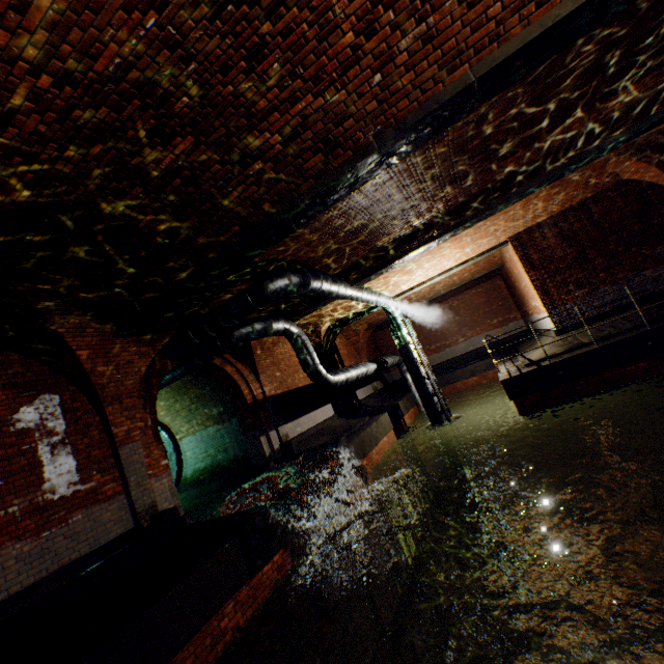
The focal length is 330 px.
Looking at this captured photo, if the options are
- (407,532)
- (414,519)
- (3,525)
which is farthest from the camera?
(414,519)

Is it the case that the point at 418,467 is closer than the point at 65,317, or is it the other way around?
the point at 65,317

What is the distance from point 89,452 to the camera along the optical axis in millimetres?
6445

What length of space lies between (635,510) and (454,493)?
718 cm

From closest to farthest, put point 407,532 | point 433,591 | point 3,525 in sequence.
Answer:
point 3,525 → point 433,591 → point 407,532

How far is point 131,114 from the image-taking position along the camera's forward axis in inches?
124

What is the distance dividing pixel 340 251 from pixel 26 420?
277 inches

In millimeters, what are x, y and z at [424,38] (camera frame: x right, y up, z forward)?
(944, 2979, 3375)

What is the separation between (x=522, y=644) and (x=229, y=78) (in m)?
11.7

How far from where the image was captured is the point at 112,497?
6.46 m

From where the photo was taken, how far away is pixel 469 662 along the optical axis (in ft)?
24.4

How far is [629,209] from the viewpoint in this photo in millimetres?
10875

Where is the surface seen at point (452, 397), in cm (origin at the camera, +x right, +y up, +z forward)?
(751, -410, 2064)

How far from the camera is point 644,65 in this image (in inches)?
224

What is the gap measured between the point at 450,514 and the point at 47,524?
13.2 metres

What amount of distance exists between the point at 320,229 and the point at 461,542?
1174 centimetres

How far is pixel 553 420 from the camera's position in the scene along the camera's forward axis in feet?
32.7

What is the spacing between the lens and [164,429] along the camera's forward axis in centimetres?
1304

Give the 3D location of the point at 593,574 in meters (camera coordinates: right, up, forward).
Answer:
(6.58, -6.08, 8.34)

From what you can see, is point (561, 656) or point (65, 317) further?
point (561, 656)

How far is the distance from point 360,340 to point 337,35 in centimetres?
1727

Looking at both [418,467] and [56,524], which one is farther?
[418,467]

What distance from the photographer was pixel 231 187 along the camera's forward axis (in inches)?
172
